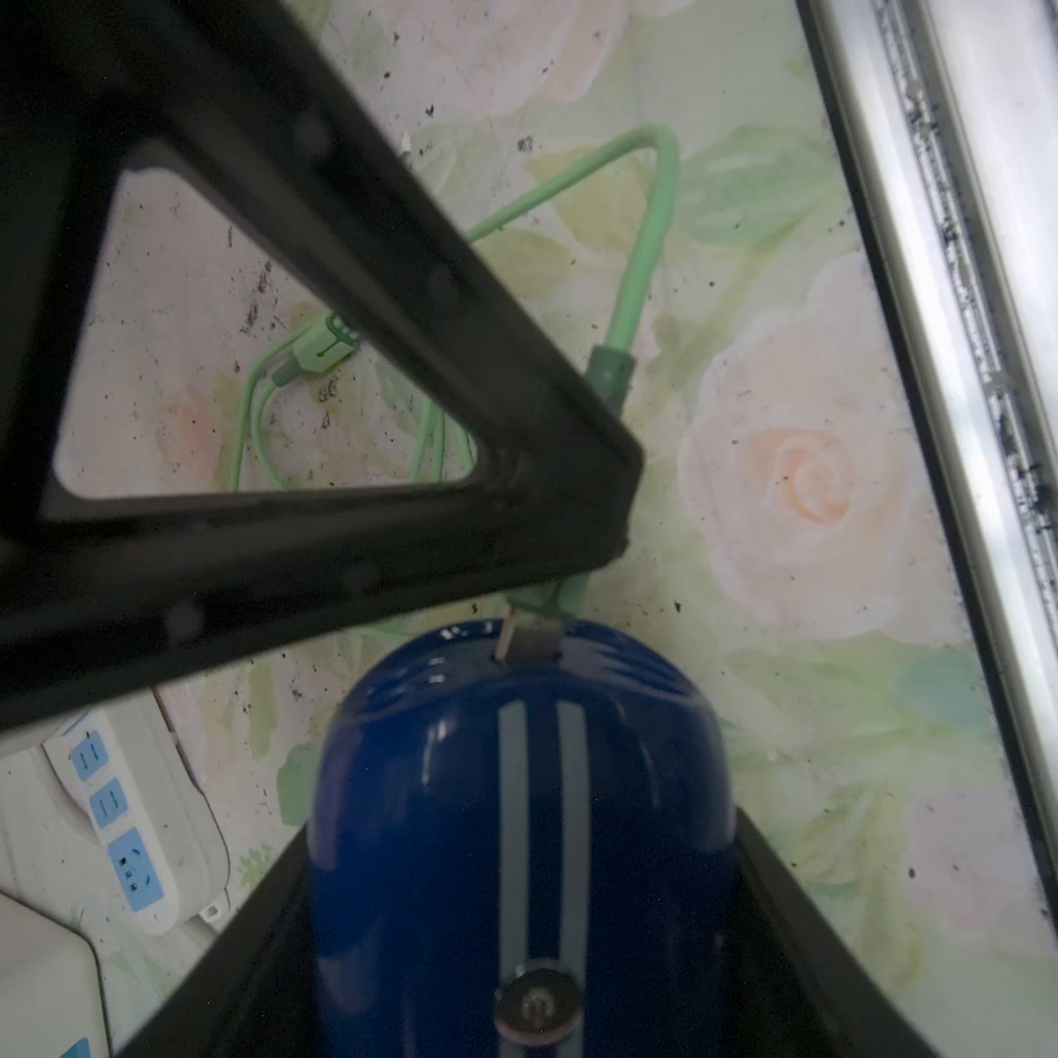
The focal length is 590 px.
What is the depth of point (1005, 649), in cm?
14.9
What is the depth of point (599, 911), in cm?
6.7
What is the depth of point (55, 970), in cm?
35.0
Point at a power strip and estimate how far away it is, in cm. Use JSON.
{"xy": [117, 762], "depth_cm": 28.5}
